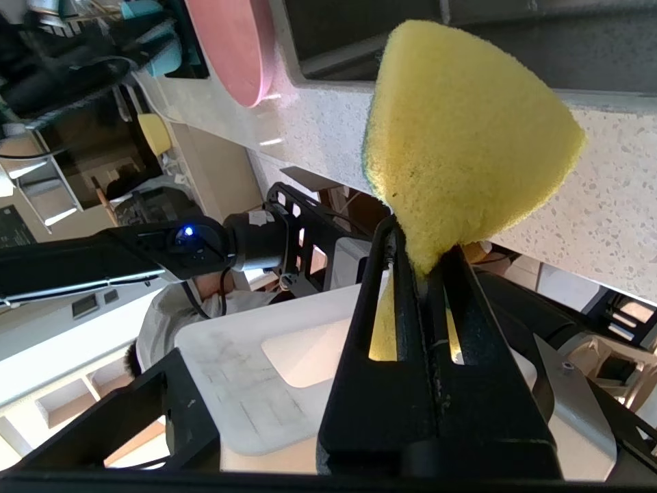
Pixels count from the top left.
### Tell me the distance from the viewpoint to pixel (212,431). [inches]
10.7 inches.

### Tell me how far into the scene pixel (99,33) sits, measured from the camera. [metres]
0.564 metres.

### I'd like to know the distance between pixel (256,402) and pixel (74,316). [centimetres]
388.5 centimetres.

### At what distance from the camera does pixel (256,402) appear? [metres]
0.292 metres.

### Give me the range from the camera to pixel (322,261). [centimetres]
63.5 centimetres.

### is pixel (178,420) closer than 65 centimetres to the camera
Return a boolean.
True

